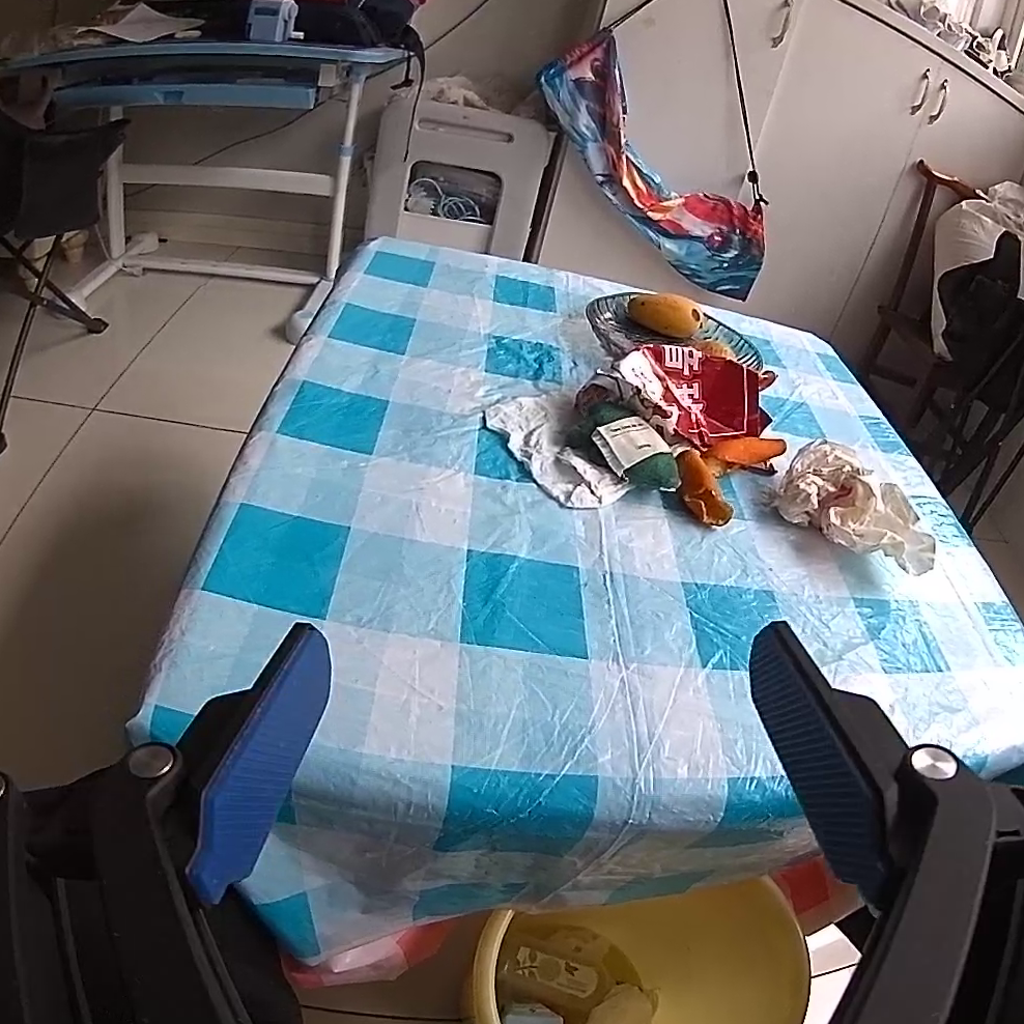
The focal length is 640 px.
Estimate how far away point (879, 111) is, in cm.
114.5
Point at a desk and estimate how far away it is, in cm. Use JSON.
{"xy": [198, 68], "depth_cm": 86.9}
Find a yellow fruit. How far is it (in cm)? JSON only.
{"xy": [666, 313], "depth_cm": 52.6}
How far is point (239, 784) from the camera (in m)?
0.073
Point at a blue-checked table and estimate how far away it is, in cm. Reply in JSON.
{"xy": [541, 599], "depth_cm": 28.3}
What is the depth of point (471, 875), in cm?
24.1
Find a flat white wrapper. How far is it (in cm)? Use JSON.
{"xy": [546, 453], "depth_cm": 36.6}
